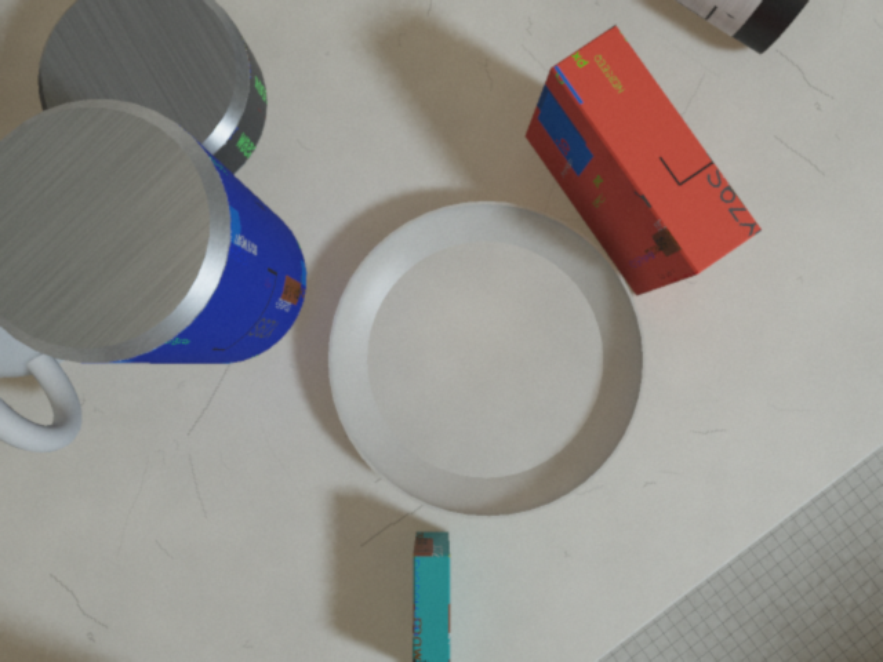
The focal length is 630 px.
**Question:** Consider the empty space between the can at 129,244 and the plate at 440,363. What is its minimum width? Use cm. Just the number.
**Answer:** 1.7

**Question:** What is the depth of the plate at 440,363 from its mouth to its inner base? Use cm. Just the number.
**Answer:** 1.2

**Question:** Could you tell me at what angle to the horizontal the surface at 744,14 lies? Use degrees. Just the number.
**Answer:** 72

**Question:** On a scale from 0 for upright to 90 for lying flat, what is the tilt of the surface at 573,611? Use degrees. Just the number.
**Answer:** 90

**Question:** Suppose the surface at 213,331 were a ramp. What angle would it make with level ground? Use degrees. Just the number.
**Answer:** 90

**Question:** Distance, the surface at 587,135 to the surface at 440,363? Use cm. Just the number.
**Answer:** 11.1

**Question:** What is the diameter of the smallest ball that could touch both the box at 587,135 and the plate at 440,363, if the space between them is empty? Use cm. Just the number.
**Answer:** 0.5

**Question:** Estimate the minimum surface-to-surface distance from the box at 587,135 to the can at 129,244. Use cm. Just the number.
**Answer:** 11.2

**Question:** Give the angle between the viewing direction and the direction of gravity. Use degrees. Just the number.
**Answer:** 3

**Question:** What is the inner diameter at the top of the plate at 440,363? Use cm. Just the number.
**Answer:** 13.0

